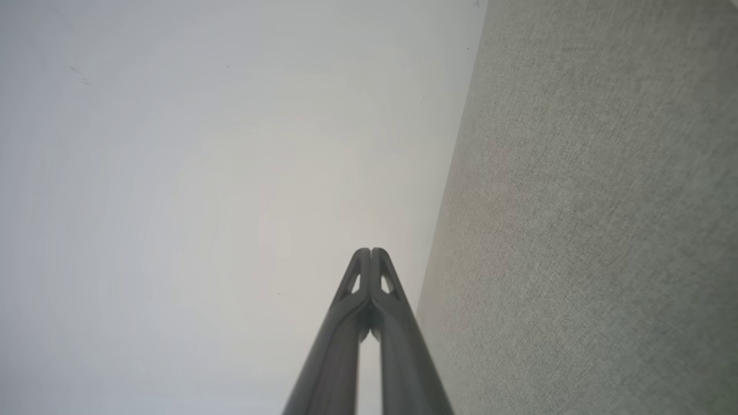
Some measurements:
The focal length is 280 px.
depth from camera for the surface at [554, 189] Somewhere near 172 millimetres.
please estimate depth for the surface at [561, 23] That's 170 millimetres.
Which is closer: the surface at [477, 107], the surface at [563, 143]? The surface at [563, 143] is in front.
